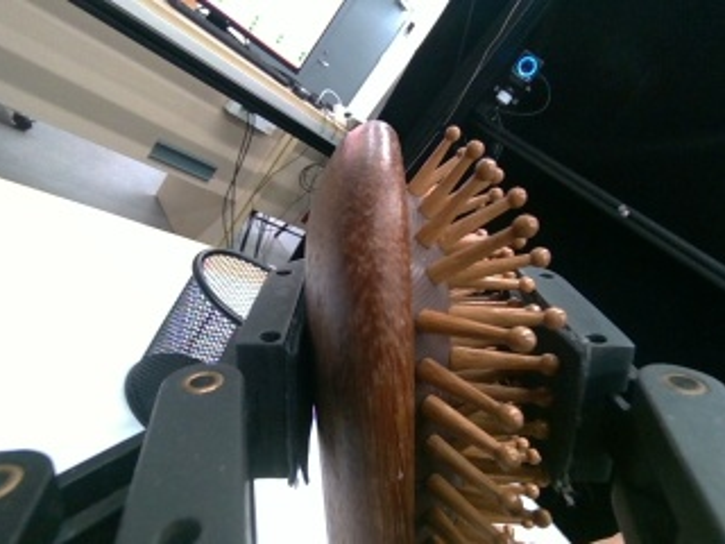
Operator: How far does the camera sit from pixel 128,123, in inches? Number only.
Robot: 54.9
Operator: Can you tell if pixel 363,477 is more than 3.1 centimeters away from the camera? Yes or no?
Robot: yes
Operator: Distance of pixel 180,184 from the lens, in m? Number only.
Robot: 2.034
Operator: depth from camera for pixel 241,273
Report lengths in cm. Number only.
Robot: 32.9
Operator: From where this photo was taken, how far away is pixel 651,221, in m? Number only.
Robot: 1.147
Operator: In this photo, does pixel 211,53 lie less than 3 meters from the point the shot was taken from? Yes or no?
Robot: yes
